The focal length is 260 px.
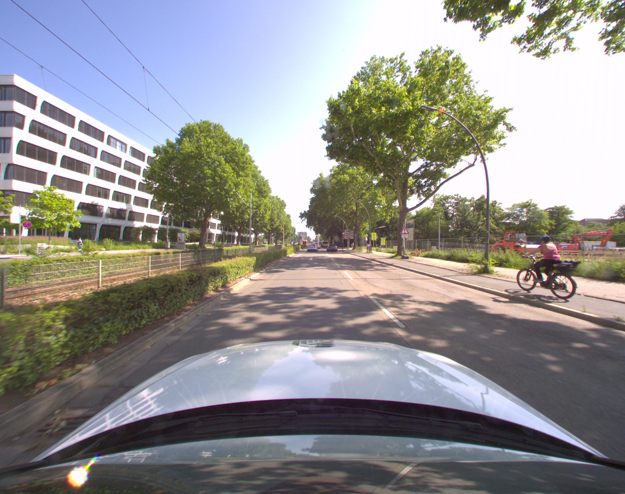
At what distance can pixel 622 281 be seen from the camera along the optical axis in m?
9.60

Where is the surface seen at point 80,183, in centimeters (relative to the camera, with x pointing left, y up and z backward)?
(4018, 1088, -4370)

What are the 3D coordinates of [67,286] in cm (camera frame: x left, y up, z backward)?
(788, -125, -818)

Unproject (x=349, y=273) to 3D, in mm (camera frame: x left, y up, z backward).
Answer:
(-1819, -1262, -12507)

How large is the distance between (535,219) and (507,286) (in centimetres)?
5591

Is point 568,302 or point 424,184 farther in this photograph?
point 424,184

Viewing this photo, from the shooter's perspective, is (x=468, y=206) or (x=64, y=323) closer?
(x=64, y=323)

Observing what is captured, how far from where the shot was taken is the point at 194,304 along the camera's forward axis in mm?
6077

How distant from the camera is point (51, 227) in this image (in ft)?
97.9

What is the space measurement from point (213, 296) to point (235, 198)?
43.0 meters

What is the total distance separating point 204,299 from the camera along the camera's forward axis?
666 cm

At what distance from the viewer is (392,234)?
7699 centimetres

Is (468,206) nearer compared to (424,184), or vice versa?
(424,184)

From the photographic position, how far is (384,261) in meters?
20.9

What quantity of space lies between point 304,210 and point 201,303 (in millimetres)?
72161

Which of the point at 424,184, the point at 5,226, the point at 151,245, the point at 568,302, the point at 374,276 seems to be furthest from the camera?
the point at 151,245

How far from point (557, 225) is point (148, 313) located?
7429 centimetres

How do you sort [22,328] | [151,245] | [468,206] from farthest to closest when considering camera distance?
1. [468,206]
2. [151,245]
3. [22,328]

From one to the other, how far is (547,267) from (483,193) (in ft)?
174

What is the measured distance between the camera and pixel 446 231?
47.3 meters

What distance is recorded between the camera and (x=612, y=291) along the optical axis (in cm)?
781

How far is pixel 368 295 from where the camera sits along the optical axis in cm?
719

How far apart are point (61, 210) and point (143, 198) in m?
31.4
